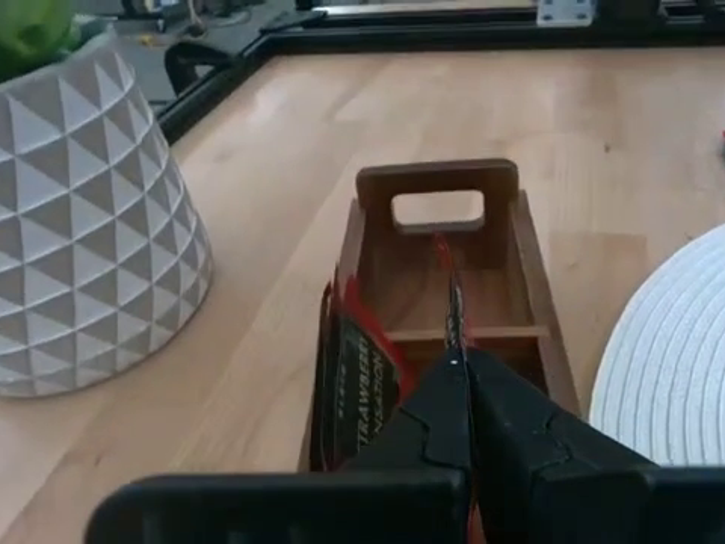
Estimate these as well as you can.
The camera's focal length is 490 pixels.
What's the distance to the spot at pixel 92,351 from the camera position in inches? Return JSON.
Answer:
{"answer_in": 9}
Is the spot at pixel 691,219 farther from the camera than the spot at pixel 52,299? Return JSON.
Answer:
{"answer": true}
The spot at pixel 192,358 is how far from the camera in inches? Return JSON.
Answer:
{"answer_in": 9}
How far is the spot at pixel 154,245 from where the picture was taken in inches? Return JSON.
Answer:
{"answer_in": 9}
